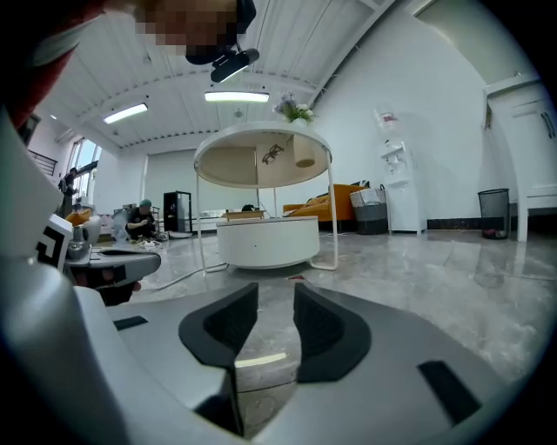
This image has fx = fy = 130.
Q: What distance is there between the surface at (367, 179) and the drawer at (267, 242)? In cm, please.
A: 177.9 cm
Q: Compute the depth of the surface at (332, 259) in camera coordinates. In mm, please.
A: 552 mm
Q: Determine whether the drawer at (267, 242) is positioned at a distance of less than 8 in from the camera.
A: no
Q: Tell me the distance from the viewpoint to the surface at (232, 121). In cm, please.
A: 285.5 cm
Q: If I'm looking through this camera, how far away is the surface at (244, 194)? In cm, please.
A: 368.0 cm
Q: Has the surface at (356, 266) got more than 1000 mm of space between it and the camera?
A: no
